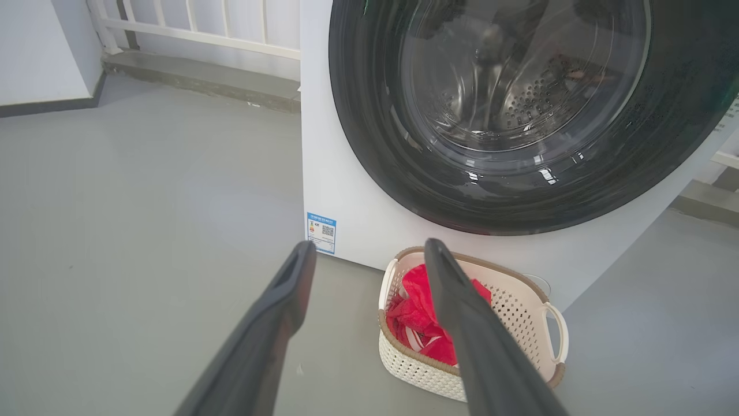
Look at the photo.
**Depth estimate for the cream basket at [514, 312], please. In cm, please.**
about 59.4 centimetres

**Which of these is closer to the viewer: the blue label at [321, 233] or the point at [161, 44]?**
the blue label at [321, 233]

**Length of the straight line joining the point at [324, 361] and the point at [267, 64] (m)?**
about 1.203 metres

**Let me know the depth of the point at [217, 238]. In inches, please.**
about 25.7 inches

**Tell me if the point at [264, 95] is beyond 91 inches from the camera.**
no

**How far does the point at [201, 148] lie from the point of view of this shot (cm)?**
about 88.7 centimetres

